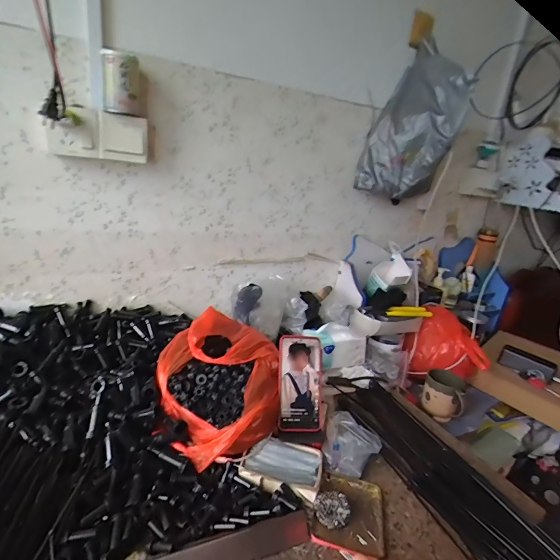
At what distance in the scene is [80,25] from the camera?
0.611 metres

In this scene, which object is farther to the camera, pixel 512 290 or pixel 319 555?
pixel 512 290

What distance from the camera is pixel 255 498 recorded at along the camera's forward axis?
500 millimetres

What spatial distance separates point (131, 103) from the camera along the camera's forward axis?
2.137ft

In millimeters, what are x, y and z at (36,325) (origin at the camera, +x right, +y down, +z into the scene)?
(-494, 91, 694)

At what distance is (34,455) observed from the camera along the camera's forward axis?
0.478m

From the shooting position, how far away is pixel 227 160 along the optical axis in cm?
82.1

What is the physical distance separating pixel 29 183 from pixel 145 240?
0.237 m

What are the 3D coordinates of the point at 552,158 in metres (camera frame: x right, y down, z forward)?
(0.896, -0.400, 1.124)

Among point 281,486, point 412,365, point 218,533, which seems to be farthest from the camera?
point 412,365

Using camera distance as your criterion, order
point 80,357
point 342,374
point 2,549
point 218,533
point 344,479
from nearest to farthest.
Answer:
point 2,549
point 218,533
point 344,479
point 80,357
point 342,374

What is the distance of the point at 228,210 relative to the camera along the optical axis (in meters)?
0.862

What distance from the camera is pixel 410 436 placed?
691 mm

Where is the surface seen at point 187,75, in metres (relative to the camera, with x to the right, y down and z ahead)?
(-0.194, -0.429, 0.717)

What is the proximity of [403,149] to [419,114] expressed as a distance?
91mm

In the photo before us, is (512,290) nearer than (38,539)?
No

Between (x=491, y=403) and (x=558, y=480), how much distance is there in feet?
1.287

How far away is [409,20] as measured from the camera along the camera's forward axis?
96.6 centimetres

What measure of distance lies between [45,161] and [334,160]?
0.673 metres

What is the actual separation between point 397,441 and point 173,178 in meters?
0.731

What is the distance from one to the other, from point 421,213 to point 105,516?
1083 millimetres

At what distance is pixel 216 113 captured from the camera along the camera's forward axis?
0.777m

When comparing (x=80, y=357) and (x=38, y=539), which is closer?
(x=38, y=539)
